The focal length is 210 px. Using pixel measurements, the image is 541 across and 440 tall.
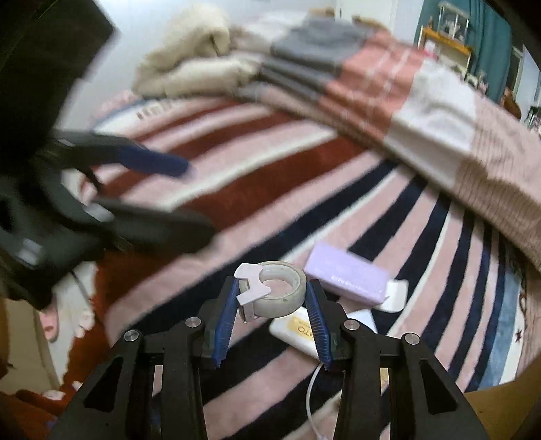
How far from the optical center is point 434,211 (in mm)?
293

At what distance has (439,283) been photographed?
0.204 meters

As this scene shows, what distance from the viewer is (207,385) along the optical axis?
0.436 ft

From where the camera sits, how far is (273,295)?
0.114 metres

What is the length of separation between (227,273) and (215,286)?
0.019 meters

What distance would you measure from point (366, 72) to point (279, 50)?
226 mm

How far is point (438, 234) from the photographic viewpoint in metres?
0.258

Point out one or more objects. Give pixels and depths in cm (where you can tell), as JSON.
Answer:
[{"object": "tape roll", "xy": [278, 290]}, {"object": "flat lavender box", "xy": [347, 276], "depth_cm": 18.2}, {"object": "white packet", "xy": [297, 331], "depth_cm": 15.9}, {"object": "fuzzy striped bed", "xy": [270, 189], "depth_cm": 28.2}]

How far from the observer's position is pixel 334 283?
180mm

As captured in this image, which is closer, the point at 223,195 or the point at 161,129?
the point at 223,195

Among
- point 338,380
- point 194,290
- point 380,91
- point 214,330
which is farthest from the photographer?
point 380,91

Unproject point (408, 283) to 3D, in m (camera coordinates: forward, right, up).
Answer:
(0.205, 0.166, -0.074)

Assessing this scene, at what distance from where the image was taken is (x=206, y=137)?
0.356 meters

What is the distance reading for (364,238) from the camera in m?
0.242

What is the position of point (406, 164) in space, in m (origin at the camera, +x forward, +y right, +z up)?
(0.357, 0.280, 0.117)

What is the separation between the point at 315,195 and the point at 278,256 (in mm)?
109

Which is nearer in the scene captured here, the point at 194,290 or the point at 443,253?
the point at 194,290

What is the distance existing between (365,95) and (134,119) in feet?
1.851
